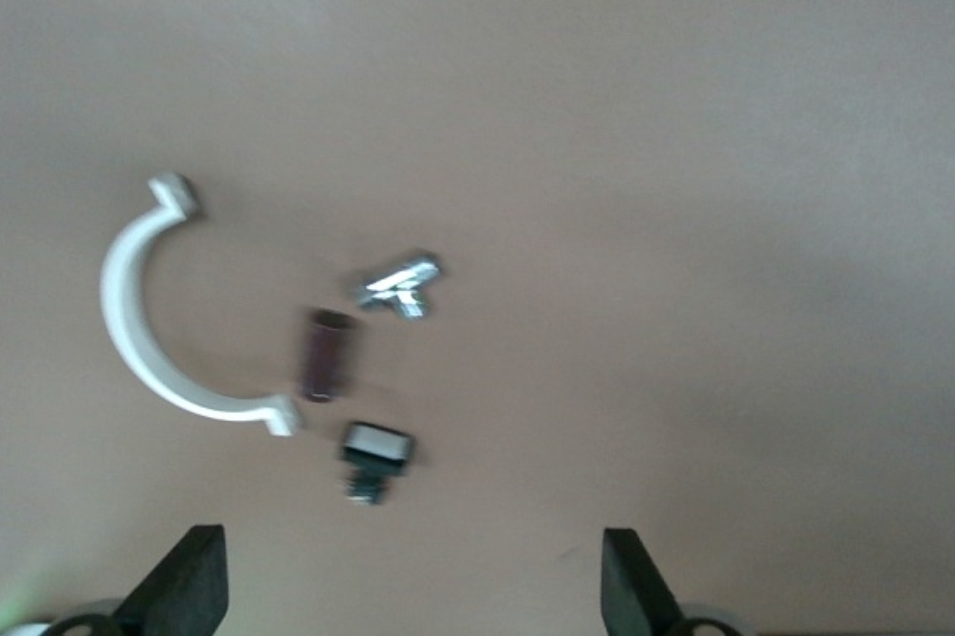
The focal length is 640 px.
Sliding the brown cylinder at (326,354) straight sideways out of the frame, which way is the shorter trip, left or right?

left

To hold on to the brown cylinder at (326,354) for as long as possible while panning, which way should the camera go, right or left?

left

